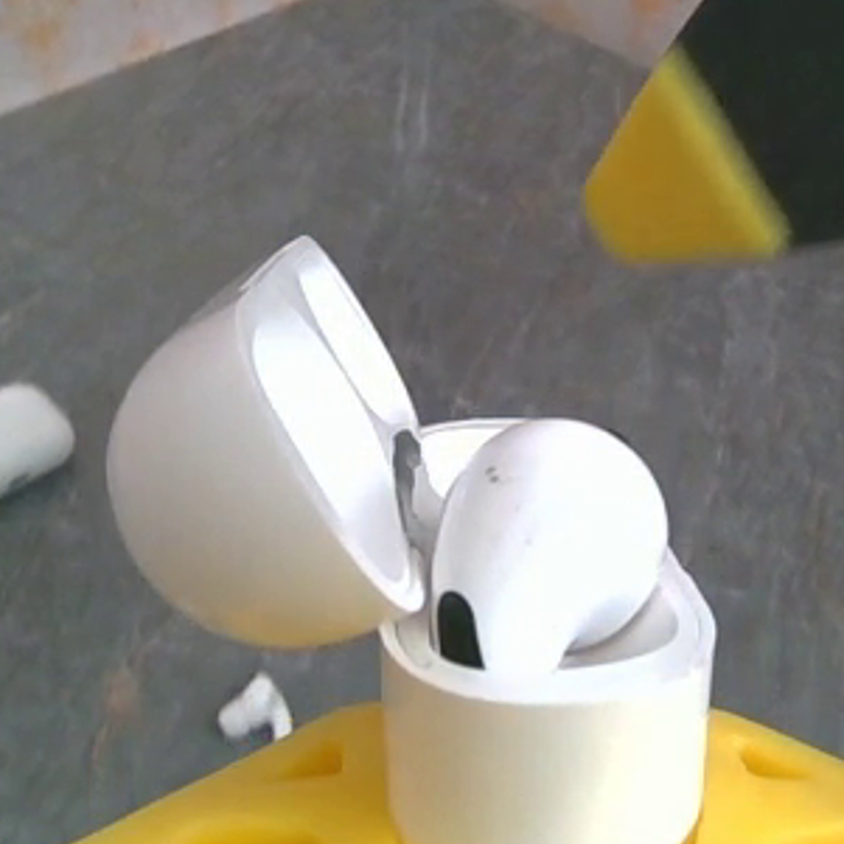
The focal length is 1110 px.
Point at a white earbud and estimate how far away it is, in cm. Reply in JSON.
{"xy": [550, 539], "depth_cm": 6.8}
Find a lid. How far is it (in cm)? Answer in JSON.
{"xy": [256, 427], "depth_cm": 5.8}
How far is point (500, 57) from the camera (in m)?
0.769
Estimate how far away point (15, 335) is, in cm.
50.3
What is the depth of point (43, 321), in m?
0.514
